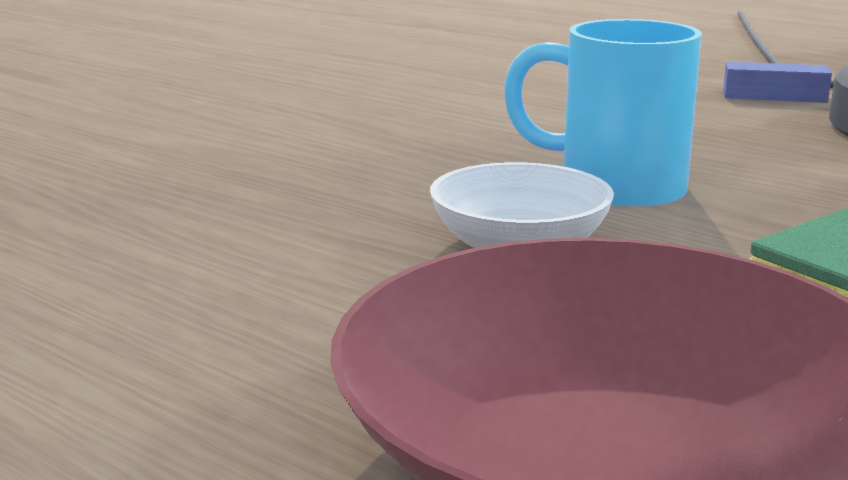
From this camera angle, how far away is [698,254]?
1.334 ft

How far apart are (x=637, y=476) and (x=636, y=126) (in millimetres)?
258

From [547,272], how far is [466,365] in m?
0.054

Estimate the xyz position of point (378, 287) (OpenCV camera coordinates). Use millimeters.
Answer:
(-16, 16, 377)

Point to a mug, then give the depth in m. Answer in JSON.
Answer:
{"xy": [621, 105], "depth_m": 0.550}

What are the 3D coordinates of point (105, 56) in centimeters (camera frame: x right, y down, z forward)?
(-26.5, -15.2, 91.1)

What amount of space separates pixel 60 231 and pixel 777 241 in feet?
1.098

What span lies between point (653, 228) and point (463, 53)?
41.5 centimetres

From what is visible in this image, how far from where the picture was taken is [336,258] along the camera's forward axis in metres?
0.504

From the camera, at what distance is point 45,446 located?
1.172 feet

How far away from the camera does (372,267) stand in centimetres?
49.4

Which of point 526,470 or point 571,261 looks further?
point 571,261

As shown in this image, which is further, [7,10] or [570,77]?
[7,10]

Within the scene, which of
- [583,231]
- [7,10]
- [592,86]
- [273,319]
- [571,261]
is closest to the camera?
[571,261]

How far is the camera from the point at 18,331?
43.5cm

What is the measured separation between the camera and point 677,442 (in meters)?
0.351

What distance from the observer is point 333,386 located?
0.393 m

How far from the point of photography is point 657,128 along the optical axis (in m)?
0.554
